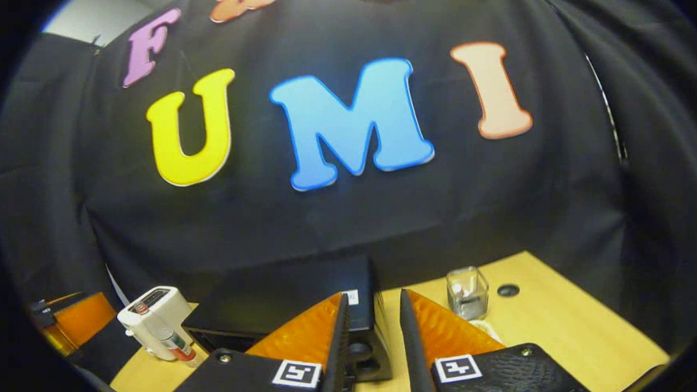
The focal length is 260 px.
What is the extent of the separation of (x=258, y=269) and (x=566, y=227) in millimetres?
911

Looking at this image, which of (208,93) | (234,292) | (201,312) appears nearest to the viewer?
(201,312)

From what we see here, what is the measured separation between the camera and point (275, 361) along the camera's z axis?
0.222 ft

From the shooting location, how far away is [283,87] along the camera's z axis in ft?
1.77

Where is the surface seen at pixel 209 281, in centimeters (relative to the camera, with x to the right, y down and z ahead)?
(-41.9, 28.9, 64.0)

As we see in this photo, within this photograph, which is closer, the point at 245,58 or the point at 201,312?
the point at 201,312

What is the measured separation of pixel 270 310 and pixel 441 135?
0.54m

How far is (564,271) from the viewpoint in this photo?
55.2 cm

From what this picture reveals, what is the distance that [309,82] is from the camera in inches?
21.02

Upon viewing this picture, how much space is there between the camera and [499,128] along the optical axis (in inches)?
20.82

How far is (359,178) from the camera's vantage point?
57.8cm

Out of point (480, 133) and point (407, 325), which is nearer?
point (407, 325)

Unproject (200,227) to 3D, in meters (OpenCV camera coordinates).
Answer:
(-0.412, 0.102, 0.618)

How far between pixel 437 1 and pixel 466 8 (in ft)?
0.29

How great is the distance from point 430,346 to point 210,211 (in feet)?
2.19

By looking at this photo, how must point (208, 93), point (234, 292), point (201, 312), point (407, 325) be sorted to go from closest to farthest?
1. point (407, 325)
2. point (201, 312)
3. point (234, 292)
4. point (208, 93)

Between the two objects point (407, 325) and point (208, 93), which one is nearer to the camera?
point (407, 325)

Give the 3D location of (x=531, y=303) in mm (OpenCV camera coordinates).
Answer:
(392, 273, 401)

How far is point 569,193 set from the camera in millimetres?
532

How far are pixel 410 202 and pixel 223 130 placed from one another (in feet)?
1.66

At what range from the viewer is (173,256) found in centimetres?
60.8

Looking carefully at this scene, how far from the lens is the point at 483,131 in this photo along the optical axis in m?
0.54

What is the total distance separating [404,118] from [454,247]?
388 mm
